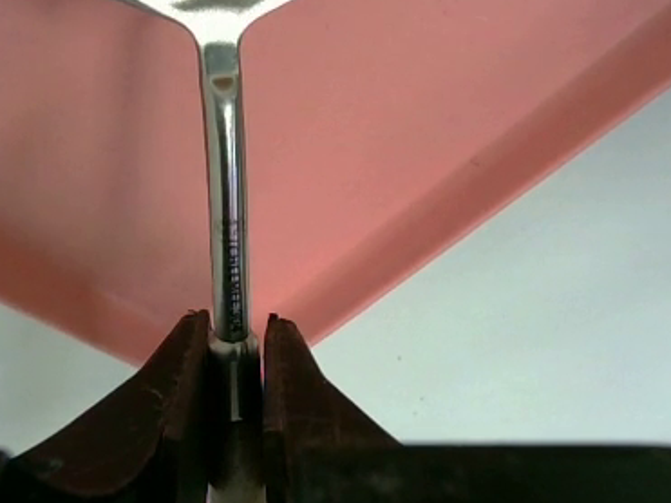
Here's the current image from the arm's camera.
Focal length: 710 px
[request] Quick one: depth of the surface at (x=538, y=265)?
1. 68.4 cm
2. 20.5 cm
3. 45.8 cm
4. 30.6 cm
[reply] 2
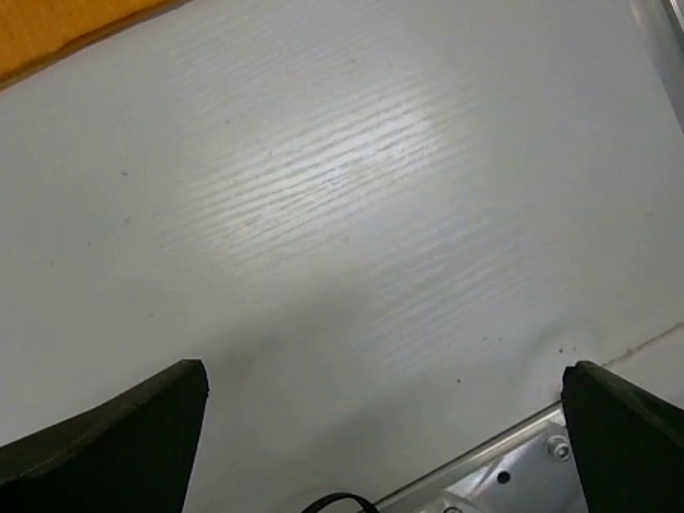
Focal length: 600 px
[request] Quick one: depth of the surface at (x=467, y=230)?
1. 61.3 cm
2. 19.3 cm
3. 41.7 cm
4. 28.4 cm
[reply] 4
